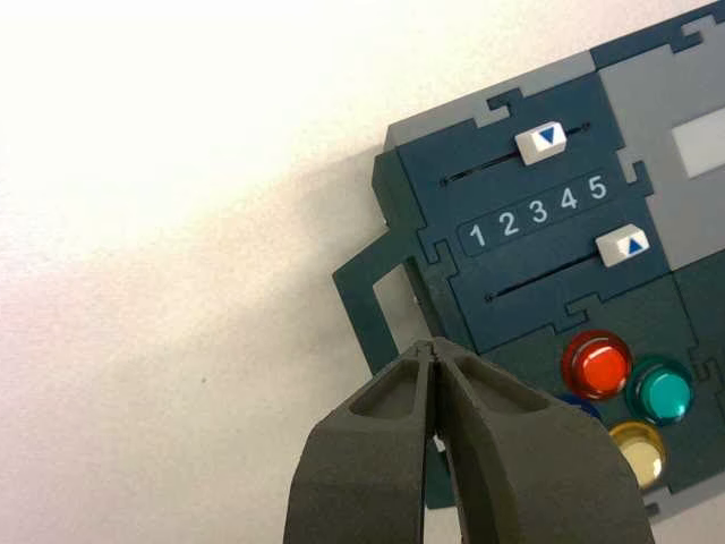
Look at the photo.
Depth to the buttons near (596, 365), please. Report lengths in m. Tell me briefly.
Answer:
Approximately 0.209 m.
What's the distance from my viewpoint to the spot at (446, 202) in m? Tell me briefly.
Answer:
0.216 m, roughly.
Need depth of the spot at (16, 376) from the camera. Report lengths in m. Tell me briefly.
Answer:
The spot at (16, 376) sits about 0.304 m away.
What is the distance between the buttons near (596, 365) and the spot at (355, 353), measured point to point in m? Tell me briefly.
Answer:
Approximately 0.144 m.
